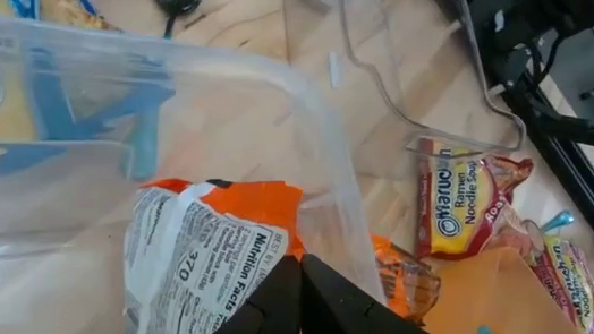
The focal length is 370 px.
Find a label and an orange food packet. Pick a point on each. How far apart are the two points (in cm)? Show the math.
Label: at (202, 254), depth ≈ 13.2 cm
Orange food packet: at (466, 188), depth ≈ 35.4 cm
Offset in the image plane ≈ 21.8 cm
Depth offset = 35.4 − 13.2 = 22.2 cm
Distance = √(offset in the image plane² + depth offset²) = √(21.8² + 22.2²) = 31.1 cm
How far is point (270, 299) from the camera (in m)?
0.075
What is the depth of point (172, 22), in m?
0.289
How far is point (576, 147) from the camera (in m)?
0.546
